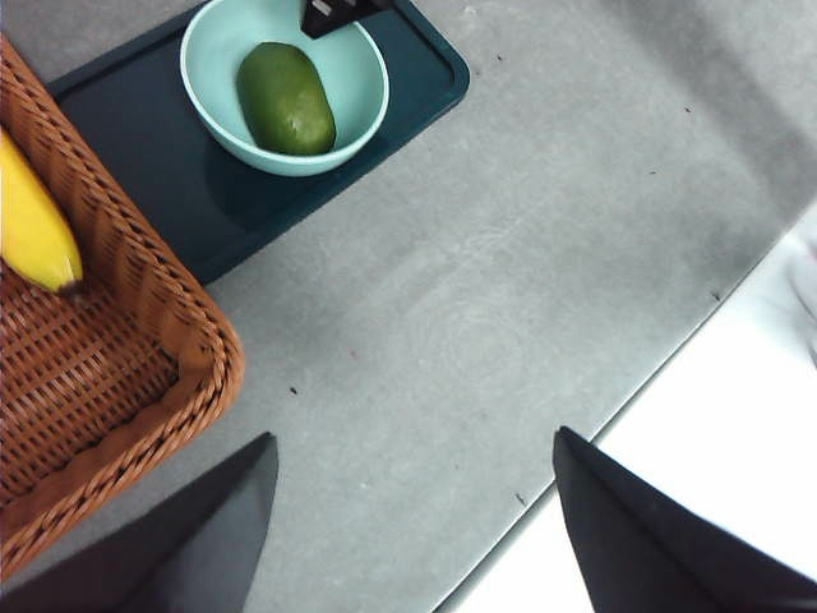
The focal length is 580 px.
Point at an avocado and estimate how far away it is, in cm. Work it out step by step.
Pixel: (282, 96)
Edge pixels: (244, 114), (322, 87)
Apparent size = √((322 − 244)² + (114 − 87)²) = 83 px
Actual size ≈ 5.3 cm
Distance = focal length × actual size ÷ apparent size = 580 × 5.3 ÷ 83 = 37.0 cm
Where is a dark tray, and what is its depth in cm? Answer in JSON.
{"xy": [213, 207], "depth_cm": 37.6}
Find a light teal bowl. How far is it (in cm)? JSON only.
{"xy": [225, 31], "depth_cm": 36.6}
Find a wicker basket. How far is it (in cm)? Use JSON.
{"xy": [115, 379], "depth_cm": 33.0}
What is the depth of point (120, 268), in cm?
31.7
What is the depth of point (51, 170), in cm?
31.8
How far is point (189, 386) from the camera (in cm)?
31.2
